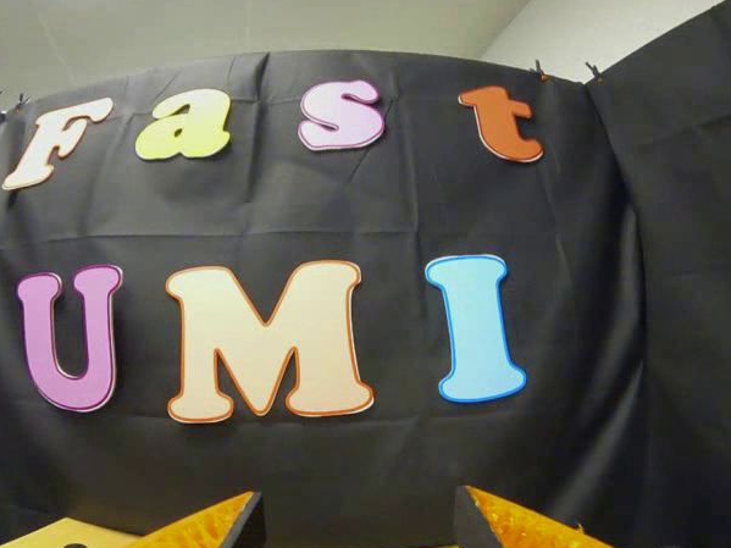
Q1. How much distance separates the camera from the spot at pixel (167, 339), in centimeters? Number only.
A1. 61.1

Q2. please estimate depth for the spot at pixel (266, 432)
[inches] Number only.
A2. 23.4

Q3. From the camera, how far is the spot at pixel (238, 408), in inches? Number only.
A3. 23.5

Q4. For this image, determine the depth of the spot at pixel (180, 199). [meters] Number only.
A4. 0.695

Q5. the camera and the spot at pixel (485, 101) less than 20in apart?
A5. no

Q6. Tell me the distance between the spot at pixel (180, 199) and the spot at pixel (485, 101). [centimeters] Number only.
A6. 74.8

